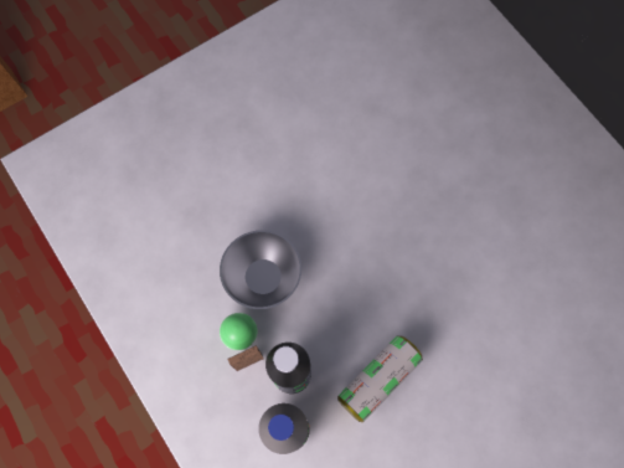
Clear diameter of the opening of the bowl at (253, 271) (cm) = 11.9
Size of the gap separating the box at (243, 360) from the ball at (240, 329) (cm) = 1.1
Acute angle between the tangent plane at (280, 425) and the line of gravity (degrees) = 90
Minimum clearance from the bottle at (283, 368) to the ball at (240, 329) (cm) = 4.3
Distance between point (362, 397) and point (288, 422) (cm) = 16.8
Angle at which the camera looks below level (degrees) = 70
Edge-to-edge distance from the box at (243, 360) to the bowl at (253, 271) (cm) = 5.9
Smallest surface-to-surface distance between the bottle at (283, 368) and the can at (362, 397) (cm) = 4.7
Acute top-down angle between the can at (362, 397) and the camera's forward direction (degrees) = 47
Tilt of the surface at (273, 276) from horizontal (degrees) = 1
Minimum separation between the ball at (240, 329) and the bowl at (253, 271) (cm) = 1.1
